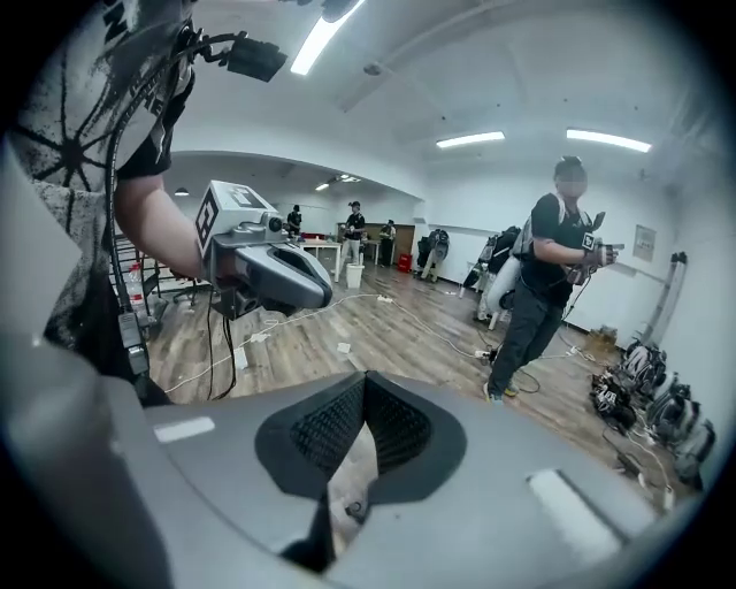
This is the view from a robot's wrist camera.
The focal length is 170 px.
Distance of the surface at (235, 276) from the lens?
0.16 metres
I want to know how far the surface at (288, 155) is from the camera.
2.29 metres
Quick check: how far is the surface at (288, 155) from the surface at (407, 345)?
3.27 metres
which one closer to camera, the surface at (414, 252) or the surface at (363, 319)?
The surface at (363, 319)
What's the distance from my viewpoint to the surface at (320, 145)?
2.51 metres
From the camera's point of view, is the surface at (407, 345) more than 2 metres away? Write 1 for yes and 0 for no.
0
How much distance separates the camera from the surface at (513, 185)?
2.56 metres
